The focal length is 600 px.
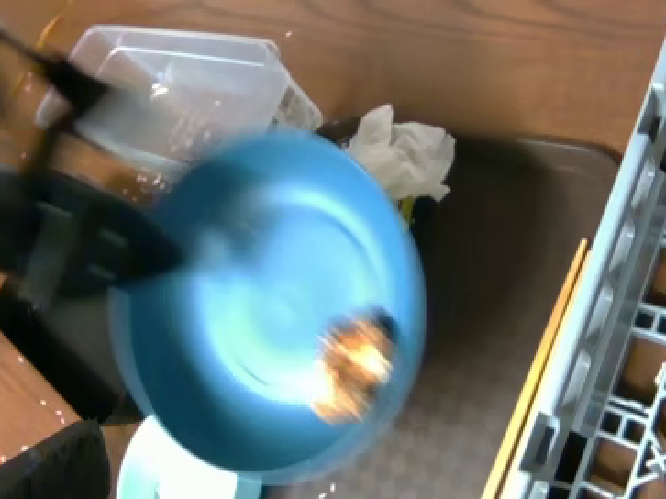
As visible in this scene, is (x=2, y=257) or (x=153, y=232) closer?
(x=2, y=257)

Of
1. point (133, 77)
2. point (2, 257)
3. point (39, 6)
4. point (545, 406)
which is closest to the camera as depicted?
point (545, 406)

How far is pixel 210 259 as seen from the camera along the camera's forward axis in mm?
413

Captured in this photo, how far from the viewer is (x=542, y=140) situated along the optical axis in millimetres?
443

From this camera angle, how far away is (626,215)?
0.302 meters

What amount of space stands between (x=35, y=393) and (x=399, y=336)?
1.599 ft

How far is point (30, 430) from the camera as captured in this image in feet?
2.105

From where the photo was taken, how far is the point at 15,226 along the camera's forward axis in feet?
1.030

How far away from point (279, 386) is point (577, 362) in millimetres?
186

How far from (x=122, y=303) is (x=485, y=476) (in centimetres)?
25.3

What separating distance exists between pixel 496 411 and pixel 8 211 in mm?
307

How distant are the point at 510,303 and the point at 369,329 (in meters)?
0.117

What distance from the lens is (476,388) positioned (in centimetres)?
40.1

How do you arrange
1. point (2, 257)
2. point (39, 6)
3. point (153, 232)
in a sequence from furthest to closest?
1. point (39, 6)
2. point (153, 232)
3. point (2, 257)

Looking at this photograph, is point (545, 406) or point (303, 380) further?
point (303, 380)

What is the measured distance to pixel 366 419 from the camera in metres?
0.334

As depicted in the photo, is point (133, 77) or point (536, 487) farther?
point (133, 77)

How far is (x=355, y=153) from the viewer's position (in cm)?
52.6

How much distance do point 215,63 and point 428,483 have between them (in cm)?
44.4

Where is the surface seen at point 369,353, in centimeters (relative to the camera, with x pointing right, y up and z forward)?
(2.2, -6.0, 34.6)

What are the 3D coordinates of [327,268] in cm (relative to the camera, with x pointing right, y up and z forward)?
(-0.2, -1.2, 38.1)

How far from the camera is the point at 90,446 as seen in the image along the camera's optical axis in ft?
0.294

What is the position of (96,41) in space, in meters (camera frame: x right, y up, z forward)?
(-0.265, 0.235, 0.700)
